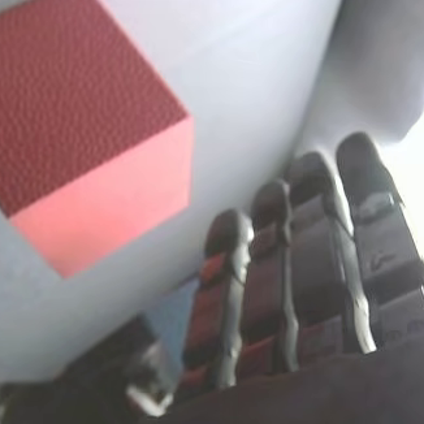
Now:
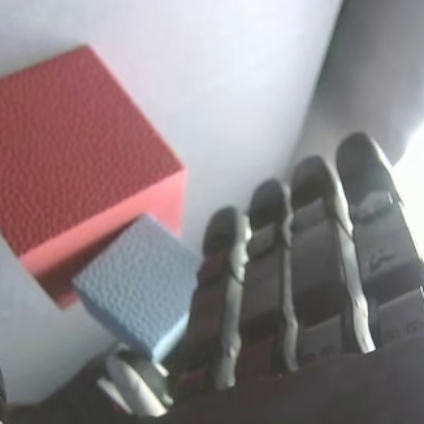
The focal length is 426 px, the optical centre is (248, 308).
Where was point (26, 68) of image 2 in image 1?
[13, 8]
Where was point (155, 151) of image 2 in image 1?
[157, 97]
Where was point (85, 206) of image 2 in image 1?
[81, 158]
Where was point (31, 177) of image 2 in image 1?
[21, 128]
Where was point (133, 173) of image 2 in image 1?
[133, 122]
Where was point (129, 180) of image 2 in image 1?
[129, 129]
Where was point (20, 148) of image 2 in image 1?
[8, 96]
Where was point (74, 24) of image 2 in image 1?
out of view
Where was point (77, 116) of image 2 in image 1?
[70, 59]
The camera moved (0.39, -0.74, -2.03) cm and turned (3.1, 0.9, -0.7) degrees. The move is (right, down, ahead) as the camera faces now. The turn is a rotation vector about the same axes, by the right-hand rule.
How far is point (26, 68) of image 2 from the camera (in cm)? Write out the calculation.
In image 1: (13, 8)
Lens distortion: too large to triangulate
Depth ≈ 24.9 cm
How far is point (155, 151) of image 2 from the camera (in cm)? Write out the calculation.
In image 1: (157, 97)
Lens distortion: small
With the camera's turn undone = (157, 97) rotated by (-3.1, -0.9, 0.7) degrees = (155, 123)
Disparity in y = 123 - 151 = -28 px
Pixels from centre = 123 - 308 = -185 px
Depth = (focal length × move down - pixels from centre × move ahead) / disparity = (426 × (-0.74) - (-185) × (-2.03)) / (-28) = (-315.24 - 375.55) / (-28) = -690.79 / (-28) = 24.7 cm
